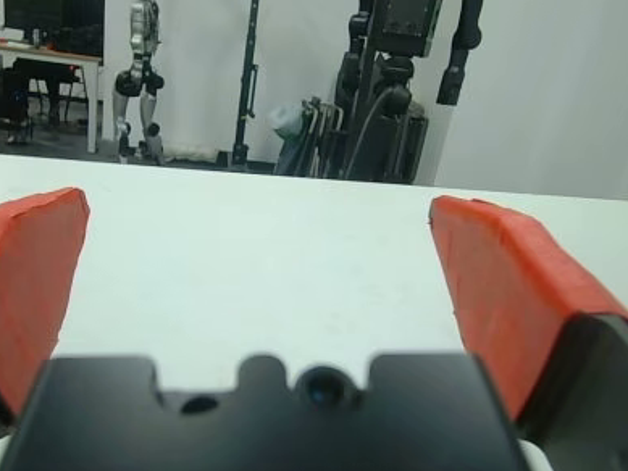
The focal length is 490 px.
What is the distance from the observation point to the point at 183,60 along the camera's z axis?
11.068ft

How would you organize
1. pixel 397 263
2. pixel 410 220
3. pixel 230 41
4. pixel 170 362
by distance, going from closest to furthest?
1. pixel 170 362
2. pixel 397 263
3. pixel 410 220
4. pixel 230 41

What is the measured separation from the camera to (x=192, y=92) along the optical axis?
3453 mm

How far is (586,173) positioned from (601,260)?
3.392 meters

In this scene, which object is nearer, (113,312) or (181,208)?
(113,312)

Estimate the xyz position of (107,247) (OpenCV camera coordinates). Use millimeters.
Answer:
(-159, 9, 361)

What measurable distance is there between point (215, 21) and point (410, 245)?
3.288m

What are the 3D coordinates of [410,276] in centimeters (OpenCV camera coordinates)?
(8.1, 3.5, 41.9)

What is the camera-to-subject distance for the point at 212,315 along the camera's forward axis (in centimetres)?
29.4

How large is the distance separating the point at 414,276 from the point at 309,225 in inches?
5.27

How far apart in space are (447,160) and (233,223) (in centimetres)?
312.1

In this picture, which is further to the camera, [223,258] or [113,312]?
[223,258]

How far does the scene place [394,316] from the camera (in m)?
0.339

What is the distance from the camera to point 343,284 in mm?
377

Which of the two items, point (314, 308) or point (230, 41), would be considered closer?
point (314, 308)

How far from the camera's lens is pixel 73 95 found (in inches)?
134.44

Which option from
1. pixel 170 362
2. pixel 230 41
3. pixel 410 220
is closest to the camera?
pixel 170 362

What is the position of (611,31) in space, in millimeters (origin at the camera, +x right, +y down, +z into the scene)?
(1849, -1277, 3277)

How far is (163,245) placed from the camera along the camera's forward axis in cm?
38.5

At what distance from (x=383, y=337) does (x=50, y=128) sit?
3862 mm

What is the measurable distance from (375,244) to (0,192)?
366 millimetres

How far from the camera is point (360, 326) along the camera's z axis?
31.6cm

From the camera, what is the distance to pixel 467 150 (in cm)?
337.8
